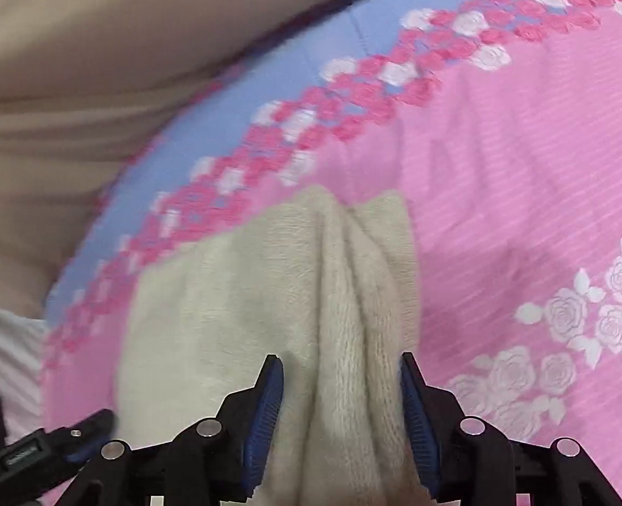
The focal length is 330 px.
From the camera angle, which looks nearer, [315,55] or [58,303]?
[315,55]

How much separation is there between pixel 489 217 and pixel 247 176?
22.6 centimetres

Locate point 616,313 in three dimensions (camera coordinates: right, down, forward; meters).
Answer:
(0.150, 0.026, 0.113)

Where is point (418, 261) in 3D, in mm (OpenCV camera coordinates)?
(62, 4, 190)

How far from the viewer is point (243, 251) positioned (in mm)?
186

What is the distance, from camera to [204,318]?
192mm

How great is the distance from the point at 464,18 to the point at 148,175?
485 mm

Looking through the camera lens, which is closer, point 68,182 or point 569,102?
point 569,102

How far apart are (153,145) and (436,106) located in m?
0.506

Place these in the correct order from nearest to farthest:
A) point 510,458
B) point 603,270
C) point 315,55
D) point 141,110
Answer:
point 510,458, point 603,270, point 315,55, point 141,110

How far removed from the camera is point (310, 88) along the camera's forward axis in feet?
1.056

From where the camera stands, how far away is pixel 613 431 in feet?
0.305

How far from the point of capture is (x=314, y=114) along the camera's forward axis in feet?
0.983

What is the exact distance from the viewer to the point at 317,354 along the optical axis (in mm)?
132

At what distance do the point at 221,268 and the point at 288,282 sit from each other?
0.061 m

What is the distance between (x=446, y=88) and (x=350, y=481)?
26.7 centimetres

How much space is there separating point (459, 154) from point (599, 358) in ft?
0.496

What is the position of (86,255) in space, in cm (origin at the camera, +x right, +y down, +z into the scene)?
(-45.2, -0.6, 56.8)

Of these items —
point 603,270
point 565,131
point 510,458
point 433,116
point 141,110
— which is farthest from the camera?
point 141,110

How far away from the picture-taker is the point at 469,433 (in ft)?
0.220

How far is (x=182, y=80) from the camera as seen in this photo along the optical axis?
495 mm

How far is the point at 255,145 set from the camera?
0.334m
